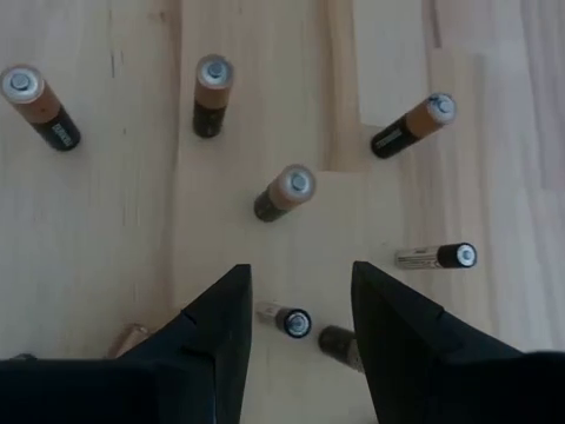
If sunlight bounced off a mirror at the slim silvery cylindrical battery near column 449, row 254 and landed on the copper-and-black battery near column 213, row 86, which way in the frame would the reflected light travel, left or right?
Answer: left
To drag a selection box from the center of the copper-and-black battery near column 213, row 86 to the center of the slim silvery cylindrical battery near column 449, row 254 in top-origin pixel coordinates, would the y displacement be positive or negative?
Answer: positive
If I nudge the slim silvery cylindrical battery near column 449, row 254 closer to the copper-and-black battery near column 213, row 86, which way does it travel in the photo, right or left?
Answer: left
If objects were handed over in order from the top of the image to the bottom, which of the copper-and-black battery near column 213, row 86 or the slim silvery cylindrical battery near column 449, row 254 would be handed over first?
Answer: the copper-and-black battery
